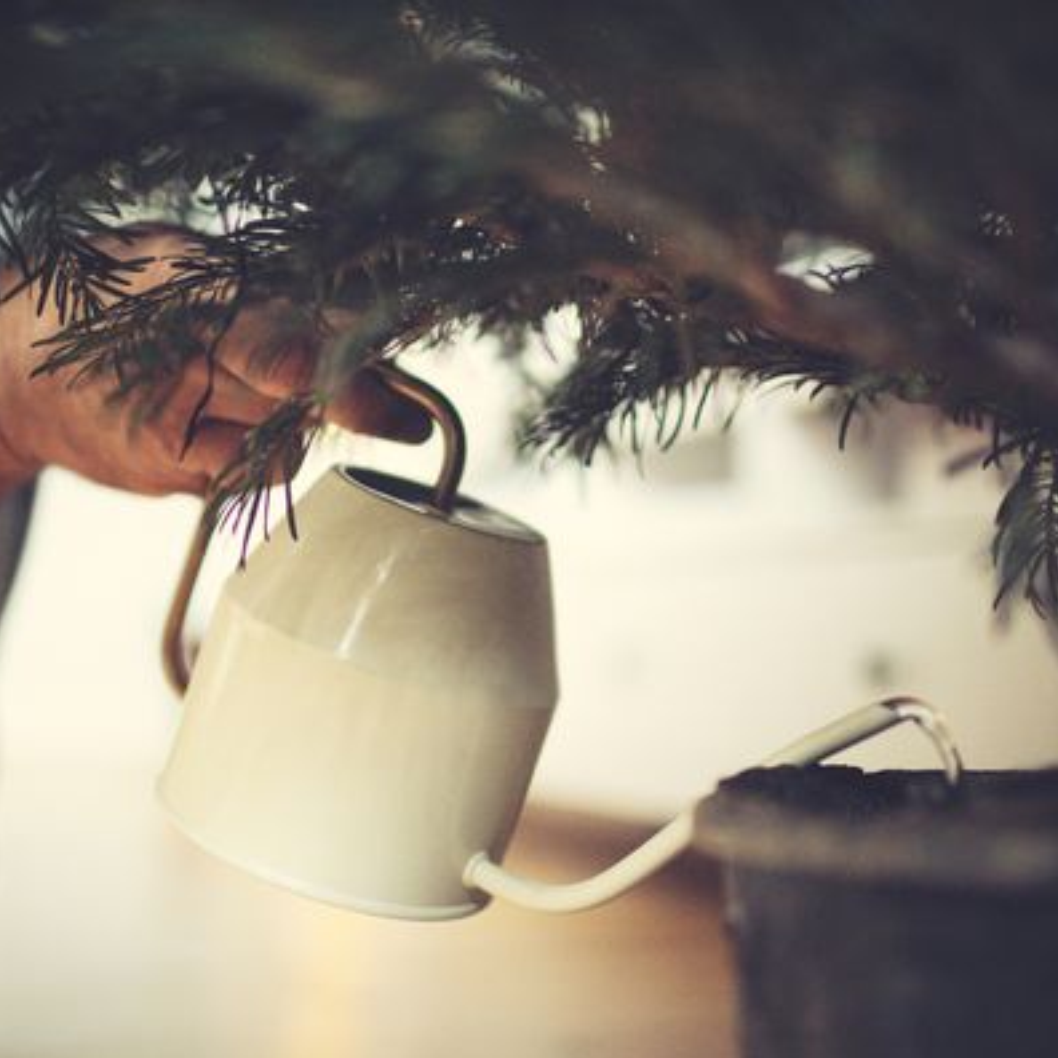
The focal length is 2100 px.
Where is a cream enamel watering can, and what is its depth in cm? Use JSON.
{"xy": [399, 703], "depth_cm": 70.1}
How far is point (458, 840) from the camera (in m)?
0.721
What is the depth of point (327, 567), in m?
0.725
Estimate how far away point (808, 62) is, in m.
0.504
